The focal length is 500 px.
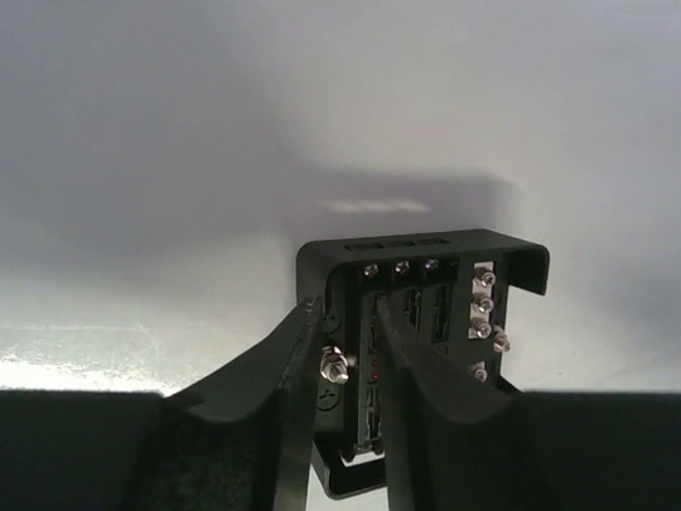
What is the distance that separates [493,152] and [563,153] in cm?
3.7

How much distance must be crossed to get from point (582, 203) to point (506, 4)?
94 mm

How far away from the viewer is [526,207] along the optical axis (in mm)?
210

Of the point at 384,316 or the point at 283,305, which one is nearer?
the point at 384,316

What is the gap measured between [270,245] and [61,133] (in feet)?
0.236

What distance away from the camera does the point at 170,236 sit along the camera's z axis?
0.527ft

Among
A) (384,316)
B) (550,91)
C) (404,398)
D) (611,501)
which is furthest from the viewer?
(550,91)

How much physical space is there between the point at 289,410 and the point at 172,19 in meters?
0.124

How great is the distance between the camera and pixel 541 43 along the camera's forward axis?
0.633ft

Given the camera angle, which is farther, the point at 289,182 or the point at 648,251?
the point at 648,251

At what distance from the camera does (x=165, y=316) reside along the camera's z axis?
0.166 meters

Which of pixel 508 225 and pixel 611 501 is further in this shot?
pixel 508 225

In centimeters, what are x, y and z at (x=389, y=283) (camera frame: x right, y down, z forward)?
(1.6, 0.9, 16.6)

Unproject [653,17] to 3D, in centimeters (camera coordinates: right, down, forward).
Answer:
(13.8, -10.5, 21.0)

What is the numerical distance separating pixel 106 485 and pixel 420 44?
6.88 inches

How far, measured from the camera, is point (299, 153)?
0.554ft

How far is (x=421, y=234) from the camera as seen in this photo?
0.193m

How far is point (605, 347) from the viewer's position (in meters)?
0.252

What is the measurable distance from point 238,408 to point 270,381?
15mm

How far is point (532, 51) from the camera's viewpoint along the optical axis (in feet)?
0.631

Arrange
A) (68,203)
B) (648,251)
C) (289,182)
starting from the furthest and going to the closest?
(648,251) → (289,182) → (68,203)

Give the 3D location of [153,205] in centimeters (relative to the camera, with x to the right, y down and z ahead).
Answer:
(-5.9, -1.6, 15.6)

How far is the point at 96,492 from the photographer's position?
0.031m
